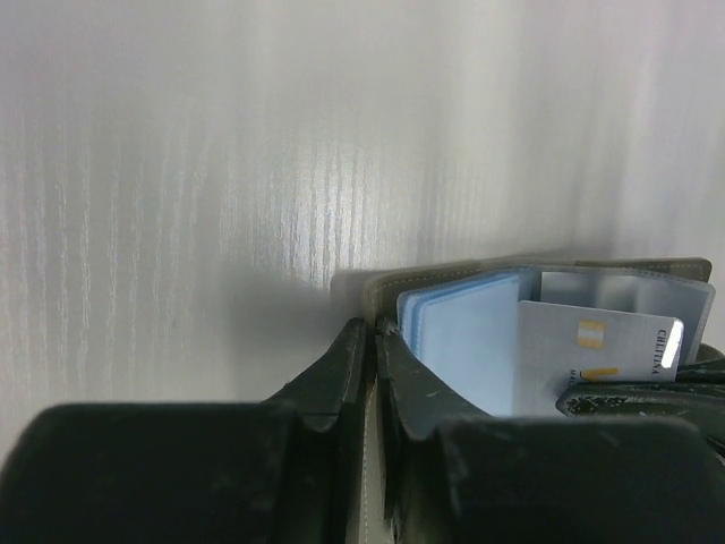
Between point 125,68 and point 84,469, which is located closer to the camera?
point 84,469

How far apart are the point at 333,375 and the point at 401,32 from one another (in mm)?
106

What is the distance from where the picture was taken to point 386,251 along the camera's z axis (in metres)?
0.150

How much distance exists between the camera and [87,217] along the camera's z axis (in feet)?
0.355

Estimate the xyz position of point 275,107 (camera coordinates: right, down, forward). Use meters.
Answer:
(-0.026, -0.046, 0.123)

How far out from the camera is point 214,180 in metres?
0.120

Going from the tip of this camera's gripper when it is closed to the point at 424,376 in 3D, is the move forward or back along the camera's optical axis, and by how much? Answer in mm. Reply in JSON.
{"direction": "back", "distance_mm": 56}

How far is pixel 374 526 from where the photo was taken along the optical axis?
16.4cm

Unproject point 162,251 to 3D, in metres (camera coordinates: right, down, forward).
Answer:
(-0.055, -0.006, 0.118)

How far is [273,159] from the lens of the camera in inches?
4.97

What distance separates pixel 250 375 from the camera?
0.137 metres

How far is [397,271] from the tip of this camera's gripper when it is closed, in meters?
0.022

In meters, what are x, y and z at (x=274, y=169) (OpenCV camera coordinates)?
(-0.027, -0.030, 0.127)

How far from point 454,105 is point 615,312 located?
91mm

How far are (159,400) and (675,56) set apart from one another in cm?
25.1

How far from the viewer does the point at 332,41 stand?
0.416 feet

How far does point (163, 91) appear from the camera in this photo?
110 mm

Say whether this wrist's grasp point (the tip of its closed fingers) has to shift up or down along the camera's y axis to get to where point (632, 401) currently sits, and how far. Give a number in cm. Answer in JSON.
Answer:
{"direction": "down", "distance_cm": 2.5}

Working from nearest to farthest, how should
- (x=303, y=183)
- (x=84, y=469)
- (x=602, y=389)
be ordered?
(x=84, y=469) → (x=303, y=183) → (x=602, y=389)

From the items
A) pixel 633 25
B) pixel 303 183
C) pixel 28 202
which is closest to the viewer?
pixel 28 202

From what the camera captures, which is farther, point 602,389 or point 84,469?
point 602,389

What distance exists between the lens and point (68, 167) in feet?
0.342

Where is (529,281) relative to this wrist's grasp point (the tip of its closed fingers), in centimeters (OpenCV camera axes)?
(6.2, -1.6, 2.3)

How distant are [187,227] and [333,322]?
0.054 meters

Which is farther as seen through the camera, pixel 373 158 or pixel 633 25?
pixel 633 25

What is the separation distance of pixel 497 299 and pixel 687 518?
0.137 m

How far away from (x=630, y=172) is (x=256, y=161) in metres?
0.170
